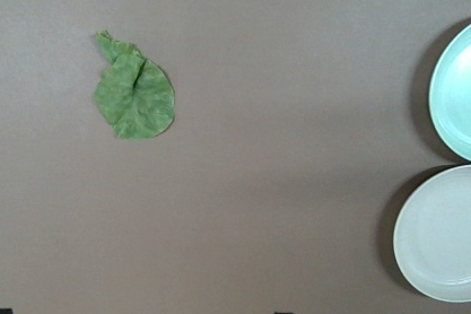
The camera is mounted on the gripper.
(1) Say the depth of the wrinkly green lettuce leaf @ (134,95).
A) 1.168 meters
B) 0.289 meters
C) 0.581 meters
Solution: C
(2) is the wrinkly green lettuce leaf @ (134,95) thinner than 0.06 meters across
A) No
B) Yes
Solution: A
